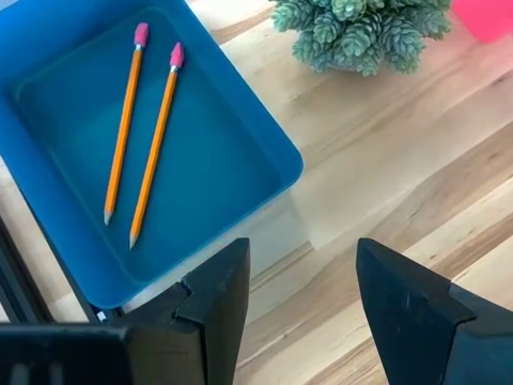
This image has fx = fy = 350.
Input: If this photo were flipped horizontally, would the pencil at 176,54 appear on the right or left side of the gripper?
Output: right
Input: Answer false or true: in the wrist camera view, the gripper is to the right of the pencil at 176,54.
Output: true
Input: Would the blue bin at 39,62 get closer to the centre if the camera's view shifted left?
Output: yes
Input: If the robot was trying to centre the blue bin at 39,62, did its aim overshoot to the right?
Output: yes
